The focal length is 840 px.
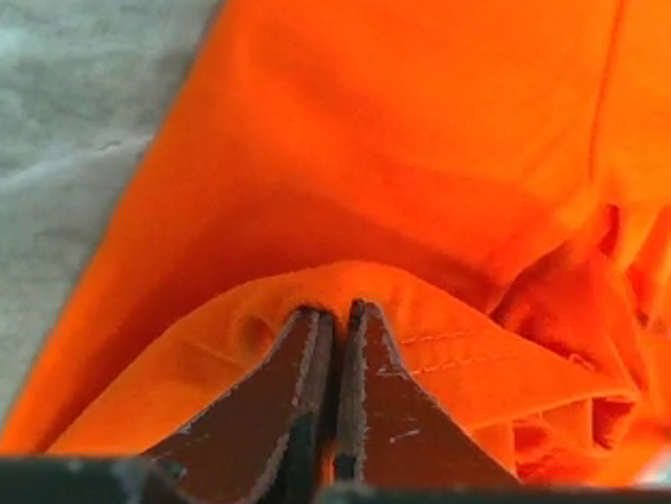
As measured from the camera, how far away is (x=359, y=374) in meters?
0.107

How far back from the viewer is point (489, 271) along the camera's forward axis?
227 millimetres

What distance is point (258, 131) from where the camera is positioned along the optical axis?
17.9 centimetres

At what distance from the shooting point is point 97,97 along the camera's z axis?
0.164 metres

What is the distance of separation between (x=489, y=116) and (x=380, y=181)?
0.030 metres

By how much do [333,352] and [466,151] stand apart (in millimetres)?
96

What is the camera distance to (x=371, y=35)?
177mm

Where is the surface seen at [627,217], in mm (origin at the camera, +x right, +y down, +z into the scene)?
(85, -10, 239)

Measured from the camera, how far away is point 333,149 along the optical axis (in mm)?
190

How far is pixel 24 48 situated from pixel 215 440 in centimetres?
9.8

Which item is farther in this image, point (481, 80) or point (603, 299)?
point (603, 299)

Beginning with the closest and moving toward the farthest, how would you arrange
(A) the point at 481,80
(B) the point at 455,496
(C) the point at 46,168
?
(B) the point at 455,496 < (C) the point at 46,168 < (A) the point at 481,80

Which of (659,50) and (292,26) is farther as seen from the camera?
(659,50)

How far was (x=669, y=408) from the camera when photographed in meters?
0.253

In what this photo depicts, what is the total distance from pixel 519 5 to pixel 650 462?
6.18 inches

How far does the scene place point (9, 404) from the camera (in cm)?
19.3

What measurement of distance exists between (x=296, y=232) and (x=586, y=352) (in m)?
0.098

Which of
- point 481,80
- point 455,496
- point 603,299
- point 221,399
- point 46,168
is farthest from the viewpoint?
point 603,299

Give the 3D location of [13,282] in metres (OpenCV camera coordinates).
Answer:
(-0.066, 0.006, 0.177)

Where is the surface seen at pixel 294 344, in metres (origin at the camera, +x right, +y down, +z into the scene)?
(-0.006, 0.013, 0.120)

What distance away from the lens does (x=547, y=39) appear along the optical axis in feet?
0.627

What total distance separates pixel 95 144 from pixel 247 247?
0.043 meters

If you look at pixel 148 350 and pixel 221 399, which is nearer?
pixel 221 399
